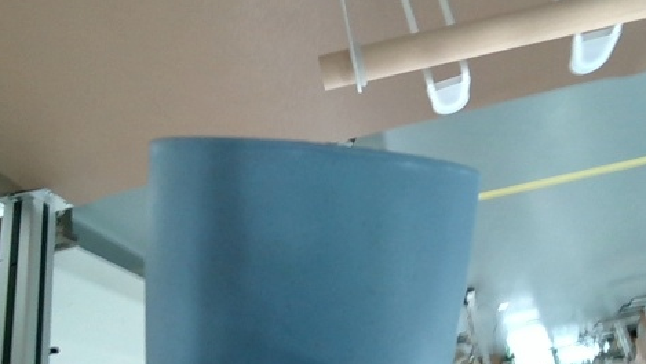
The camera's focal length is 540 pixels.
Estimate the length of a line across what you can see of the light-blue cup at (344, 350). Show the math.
True size ≈ 6.8 cm
Endpoints: (146, 347), (452, 353)
Size in pixels = √((452 − 146)² + (353 − 347)²) = 306 px
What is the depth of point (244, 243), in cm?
10.1
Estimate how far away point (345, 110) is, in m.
0.521
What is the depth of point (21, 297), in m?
0.552
